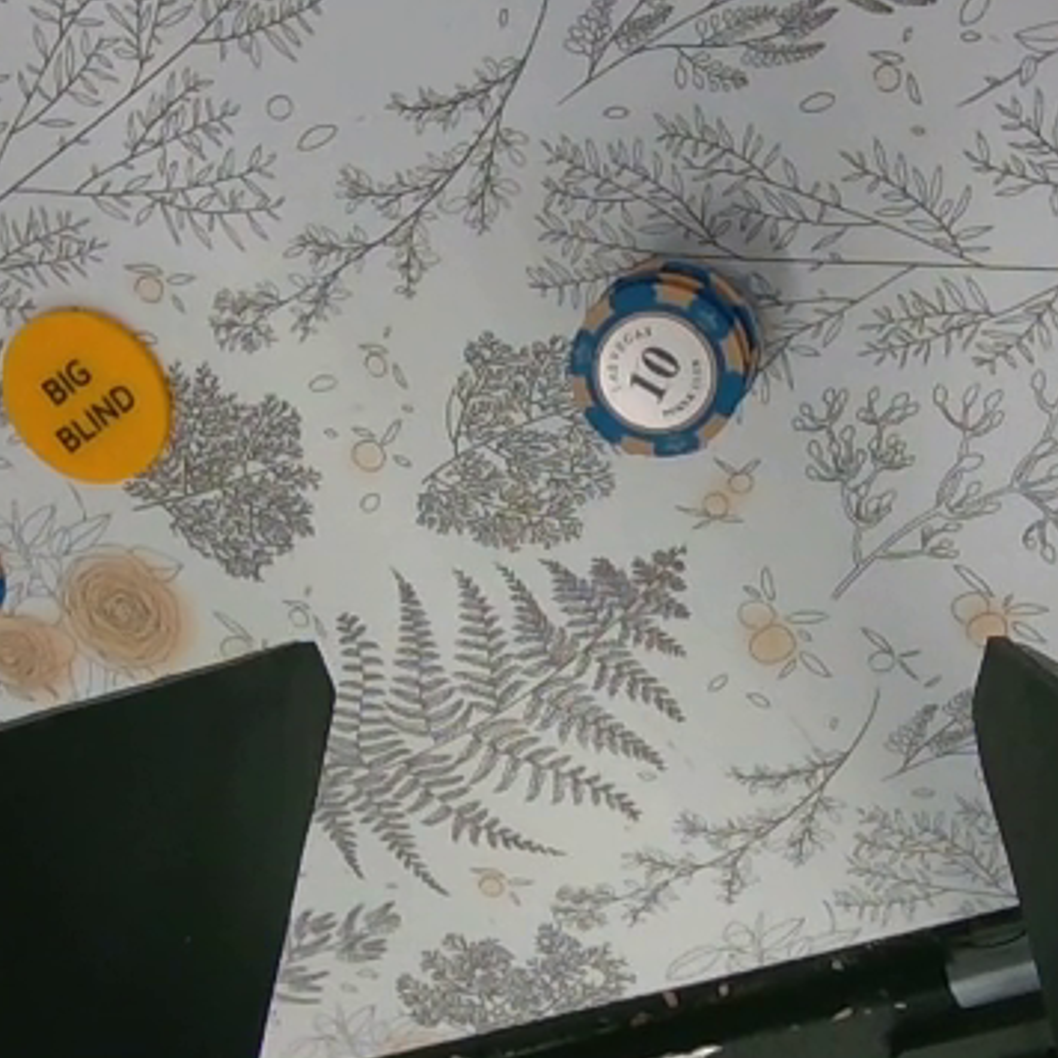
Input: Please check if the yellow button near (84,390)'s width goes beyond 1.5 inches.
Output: Yes.
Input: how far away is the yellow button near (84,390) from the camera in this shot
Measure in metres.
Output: 0.322 metres.
